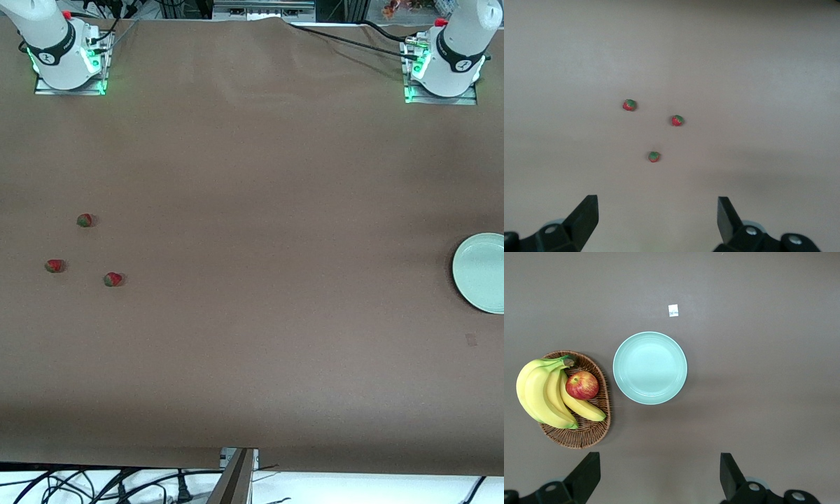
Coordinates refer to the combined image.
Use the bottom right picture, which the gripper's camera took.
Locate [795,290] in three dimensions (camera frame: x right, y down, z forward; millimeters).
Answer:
(320, -237, 531)

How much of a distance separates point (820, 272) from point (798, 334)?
0.537ft

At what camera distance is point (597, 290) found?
1.733ft

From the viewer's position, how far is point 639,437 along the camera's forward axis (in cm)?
61.0

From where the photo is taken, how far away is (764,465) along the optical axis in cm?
63.3

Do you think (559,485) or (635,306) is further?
(635,306)

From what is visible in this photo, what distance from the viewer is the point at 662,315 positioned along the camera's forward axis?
1.775 ft

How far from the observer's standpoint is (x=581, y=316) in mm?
541

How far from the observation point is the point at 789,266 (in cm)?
52.0

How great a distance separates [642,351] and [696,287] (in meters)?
0.22

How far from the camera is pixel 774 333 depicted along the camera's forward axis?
0.55 m

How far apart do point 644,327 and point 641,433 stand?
1.010ft

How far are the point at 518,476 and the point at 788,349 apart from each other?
898mm

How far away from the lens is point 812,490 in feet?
2.13

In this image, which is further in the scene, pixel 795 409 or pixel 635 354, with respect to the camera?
pixel 795 409

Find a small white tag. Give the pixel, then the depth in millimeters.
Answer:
(673,310), 539 millimeters

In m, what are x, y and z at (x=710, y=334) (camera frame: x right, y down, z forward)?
(0.099, -0.124, 0.552)

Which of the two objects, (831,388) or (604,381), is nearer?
(604,381)
